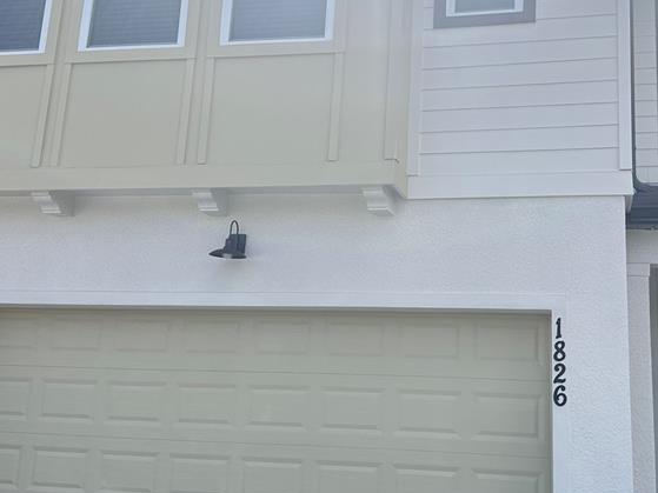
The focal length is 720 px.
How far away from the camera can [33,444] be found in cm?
646

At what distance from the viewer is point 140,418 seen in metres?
6.22

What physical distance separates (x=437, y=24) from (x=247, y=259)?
246cm

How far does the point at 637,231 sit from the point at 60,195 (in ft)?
15.6

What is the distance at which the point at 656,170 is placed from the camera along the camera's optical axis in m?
6.49

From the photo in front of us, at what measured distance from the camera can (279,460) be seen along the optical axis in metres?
5.82

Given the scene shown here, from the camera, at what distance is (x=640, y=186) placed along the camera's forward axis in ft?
18.7

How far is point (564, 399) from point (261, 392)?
2384 millimetres

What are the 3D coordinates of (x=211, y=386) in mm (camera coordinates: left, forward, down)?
(933, 6108, 1129)

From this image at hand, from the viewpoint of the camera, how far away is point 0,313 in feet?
22.2

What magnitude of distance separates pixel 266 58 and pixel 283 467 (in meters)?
3.23

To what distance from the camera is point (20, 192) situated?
6274mm

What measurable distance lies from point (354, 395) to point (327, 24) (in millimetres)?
2960

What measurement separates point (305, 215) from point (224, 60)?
144cm

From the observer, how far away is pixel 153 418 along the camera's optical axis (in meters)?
6.19

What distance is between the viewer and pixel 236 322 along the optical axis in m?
6.14

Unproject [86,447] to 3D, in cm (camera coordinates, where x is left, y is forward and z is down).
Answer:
(195, 630, 163)

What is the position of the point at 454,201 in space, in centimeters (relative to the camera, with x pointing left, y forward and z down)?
(-98, 549, -35)
